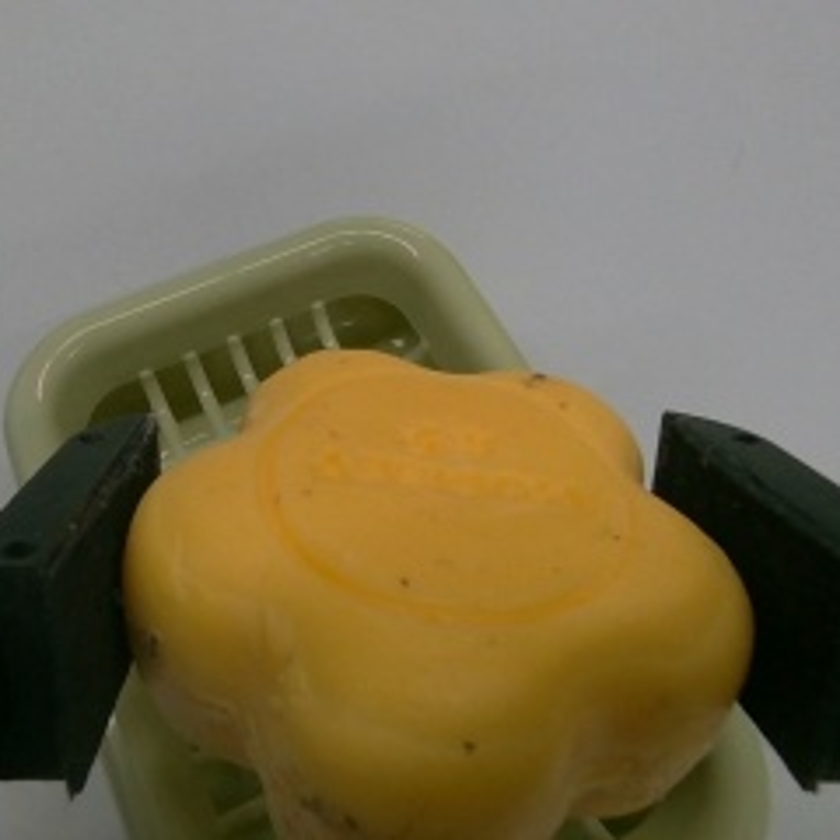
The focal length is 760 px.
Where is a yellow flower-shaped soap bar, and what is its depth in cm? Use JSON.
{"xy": [442, 621], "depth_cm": 6.3}
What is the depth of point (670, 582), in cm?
6.8
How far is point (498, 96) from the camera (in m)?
0.195
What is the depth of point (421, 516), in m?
0.070
